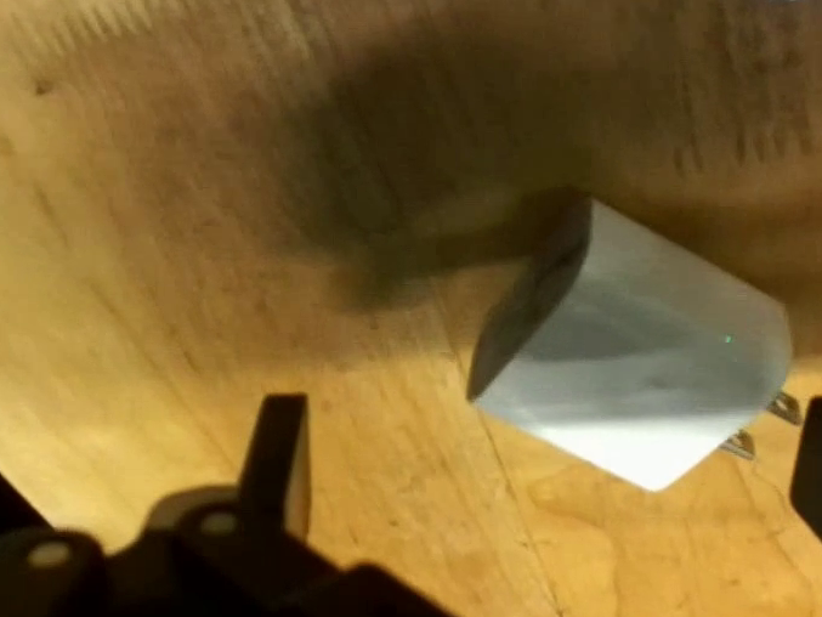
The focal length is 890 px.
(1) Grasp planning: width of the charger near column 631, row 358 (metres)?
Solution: 0.051
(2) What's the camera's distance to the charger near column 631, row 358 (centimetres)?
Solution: 15.1
